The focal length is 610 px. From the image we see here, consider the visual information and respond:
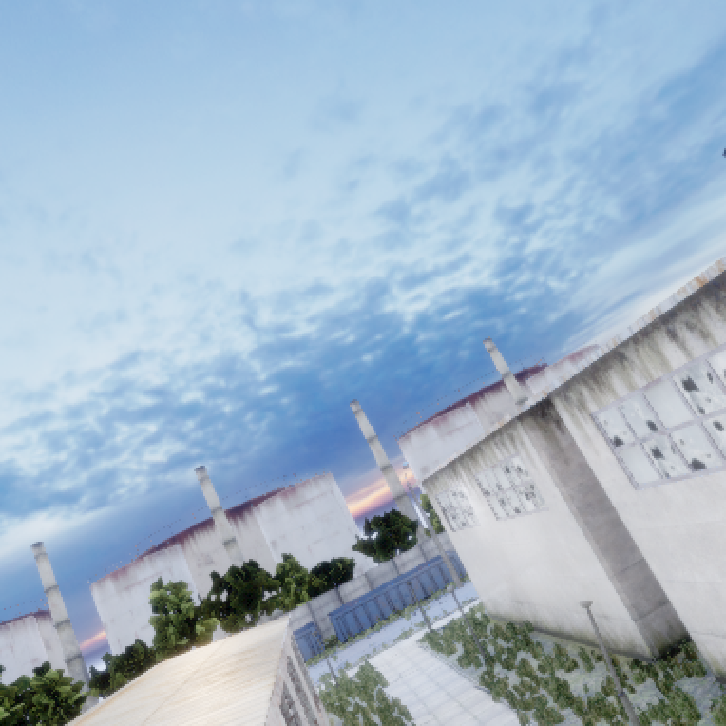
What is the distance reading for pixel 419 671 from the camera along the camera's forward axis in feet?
96.4

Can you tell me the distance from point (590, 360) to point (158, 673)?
2038 centimetres

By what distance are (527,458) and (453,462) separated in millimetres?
7903

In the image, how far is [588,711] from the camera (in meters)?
16.1

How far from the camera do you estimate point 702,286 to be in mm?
9967

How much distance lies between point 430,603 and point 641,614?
31.6 m

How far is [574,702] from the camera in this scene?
1724cm

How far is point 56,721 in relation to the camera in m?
52.9

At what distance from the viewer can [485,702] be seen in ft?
69.7

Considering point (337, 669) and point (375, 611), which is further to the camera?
point (375, 611)

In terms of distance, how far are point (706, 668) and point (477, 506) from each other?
11643mm

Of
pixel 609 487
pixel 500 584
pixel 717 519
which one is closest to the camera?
pixel 717 519

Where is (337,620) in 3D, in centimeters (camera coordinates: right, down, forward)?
(-210, 2063, 4852)

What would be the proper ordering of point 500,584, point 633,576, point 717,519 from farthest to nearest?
point 500,584 → point 633,576 → point 717,519

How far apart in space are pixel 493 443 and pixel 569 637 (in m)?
8.09

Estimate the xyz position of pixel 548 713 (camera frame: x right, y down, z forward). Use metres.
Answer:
(5.21, 9.94, 17.36)

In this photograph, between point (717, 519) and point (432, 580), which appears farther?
point (432, 580)

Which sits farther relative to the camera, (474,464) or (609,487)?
(474,464)

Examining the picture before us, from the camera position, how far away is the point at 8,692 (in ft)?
99.6

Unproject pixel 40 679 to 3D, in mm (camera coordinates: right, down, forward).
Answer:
(-28389, 27930, 52730)

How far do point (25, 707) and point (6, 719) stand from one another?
113 ft

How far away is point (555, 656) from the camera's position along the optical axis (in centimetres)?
2100

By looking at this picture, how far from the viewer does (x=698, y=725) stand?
45.0 ft
